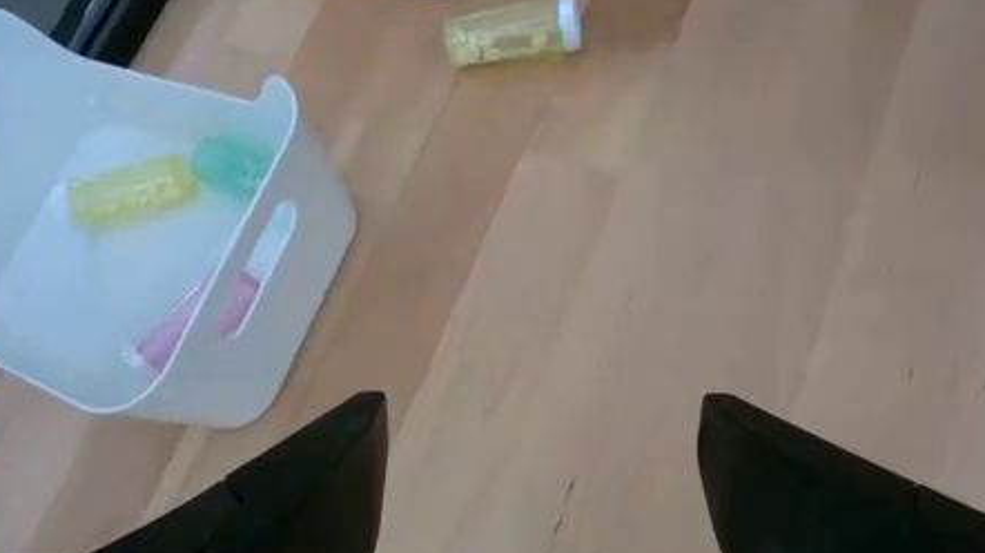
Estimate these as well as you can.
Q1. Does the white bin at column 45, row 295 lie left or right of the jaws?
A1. Left.

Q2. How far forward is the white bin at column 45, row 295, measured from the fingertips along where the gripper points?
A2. Approx. 9.5in.

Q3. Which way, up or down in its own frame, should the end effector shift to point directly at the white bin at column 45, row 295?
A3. Down.

